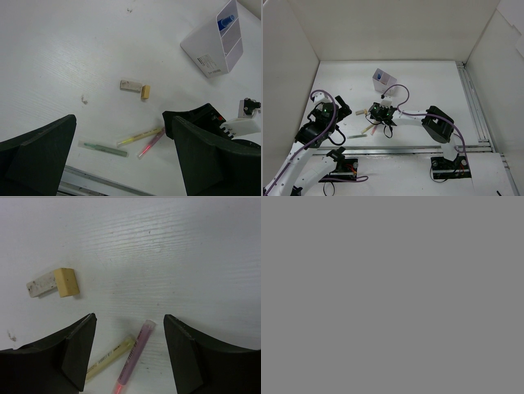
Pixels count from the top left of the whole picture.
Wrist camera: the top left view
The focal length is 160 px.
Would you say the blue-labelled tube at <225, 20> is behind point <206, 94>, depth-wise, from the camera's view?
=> No
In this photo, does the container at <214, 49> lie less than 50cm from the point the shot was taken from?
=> Yes
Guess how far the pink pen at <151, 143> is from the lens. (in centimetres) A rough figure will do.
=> It's about 40cm away.
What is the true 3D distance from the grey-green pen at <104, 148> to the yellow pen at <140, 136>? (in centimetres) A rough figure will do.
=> Approximately 9cm.
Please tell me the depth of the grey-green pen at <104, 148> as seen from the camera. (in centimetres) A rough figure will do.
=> Roughly 36cm from the viewpoint.
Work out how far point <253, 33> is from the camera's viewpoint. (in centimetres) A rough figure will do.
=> It's about 58cm away.
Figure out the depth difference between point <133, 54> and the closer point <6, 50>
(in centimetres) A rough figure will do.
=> 9cm farther.
